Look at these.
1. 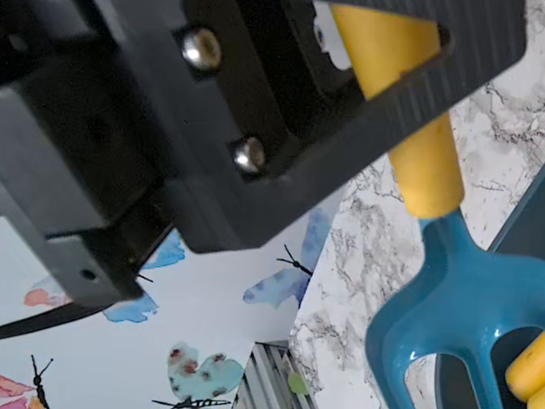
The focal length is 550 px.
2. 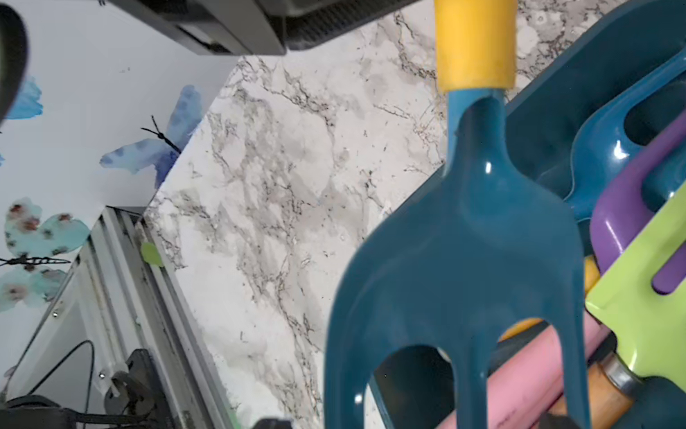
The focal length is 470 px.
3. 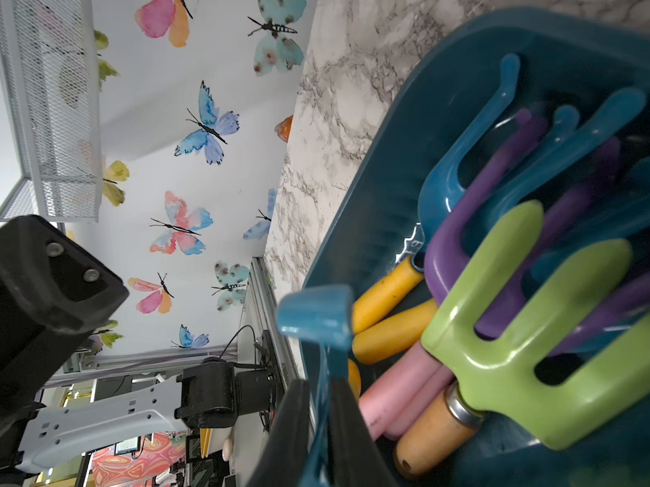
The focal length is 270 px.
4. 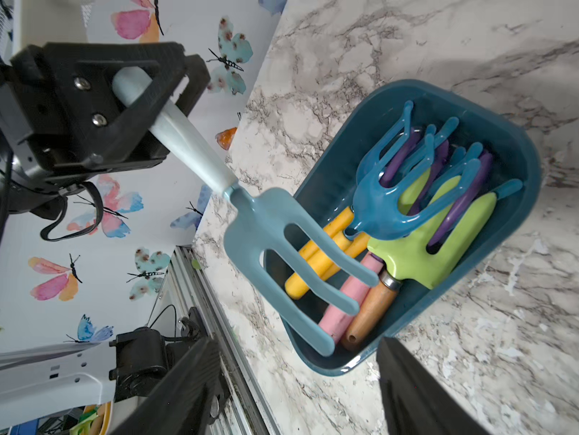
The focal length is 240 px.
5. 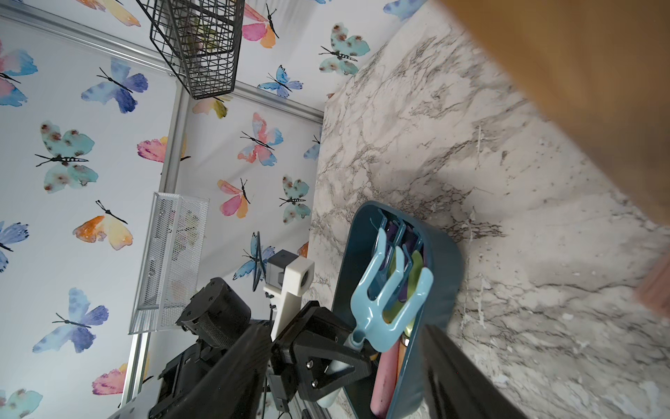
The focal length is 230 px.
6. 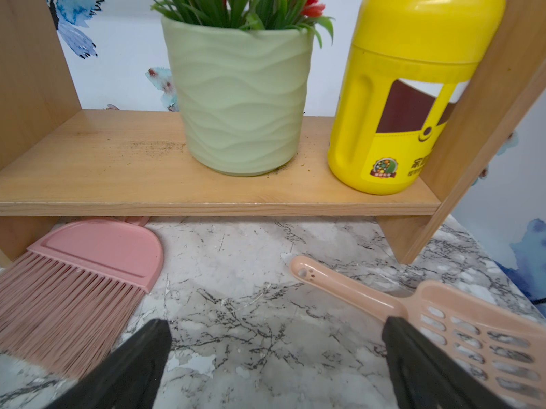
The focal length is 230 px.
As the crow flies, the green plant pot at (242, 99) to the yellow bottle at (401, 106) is 96 mm.
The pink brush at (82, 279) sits 185 mm from the camera.
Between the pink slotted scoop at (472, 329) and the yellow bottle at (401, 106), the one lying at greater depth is the pink slotted scoop.
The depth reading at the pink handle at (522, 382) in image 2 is 221 mm.
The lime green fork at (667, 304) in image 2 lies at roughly 196 mm from the camera.
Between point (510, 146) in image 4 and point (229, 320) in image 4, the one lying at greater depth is point (229, 320) in image 4.
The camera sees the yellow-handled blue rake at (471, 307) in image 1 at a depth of 142 mm.
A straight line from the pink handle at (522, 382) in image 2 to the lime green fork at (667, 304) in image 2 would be 74 mm long.
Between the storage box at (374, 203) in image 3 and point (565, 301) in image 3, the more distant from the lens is the storage box at (374, 203) in image 3.
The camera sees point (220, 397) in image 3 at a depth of 406 mm.
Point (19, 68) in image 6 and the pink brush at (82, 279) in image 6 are 170 mm apart.
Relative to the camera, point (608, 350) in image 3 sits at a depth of 108 mm.
